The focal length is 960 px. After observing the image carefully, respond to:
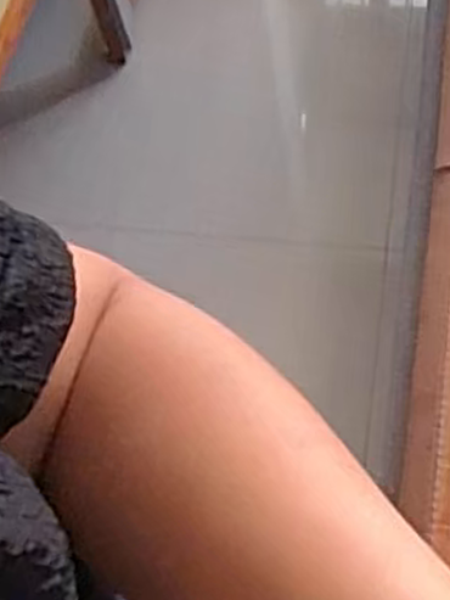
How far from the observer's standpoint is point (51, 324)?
0.980ft

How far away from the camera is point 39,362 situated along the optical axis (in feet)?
0.96

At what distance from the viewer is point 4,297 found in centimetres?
29.1

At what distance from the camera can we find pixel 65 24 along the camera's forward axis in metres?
1.79

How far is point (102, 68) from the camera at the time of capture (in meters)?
1.85

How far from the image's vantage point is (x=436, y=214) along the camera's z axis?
1.08 m

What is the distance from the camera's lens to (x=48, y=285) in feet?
1.00

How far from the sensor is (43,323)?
297mm

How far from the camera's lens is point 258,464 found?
264 mm
